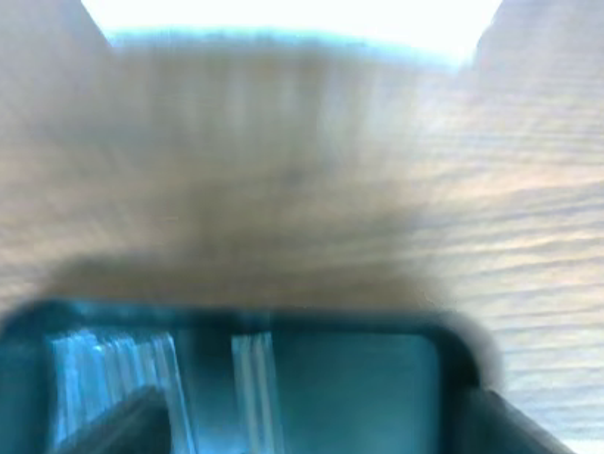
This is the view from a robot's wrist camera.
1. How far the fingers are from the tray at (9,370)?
Approximately 0.148 m.
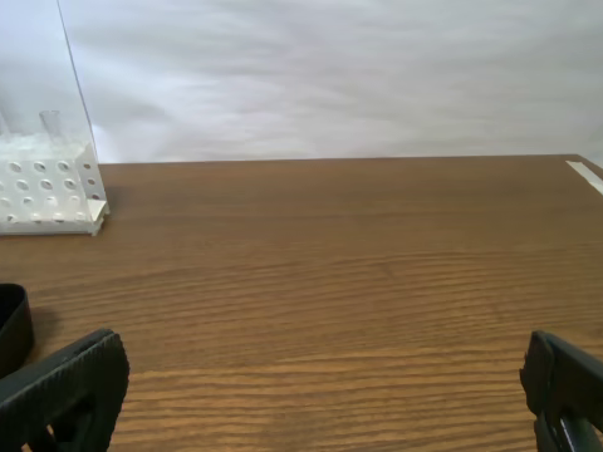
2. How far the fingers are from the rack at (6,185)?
Approximately 0.441 m.
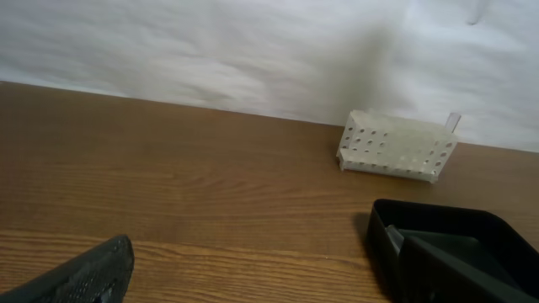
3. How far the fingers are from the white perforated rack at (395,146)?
Approximately 0.440 m.
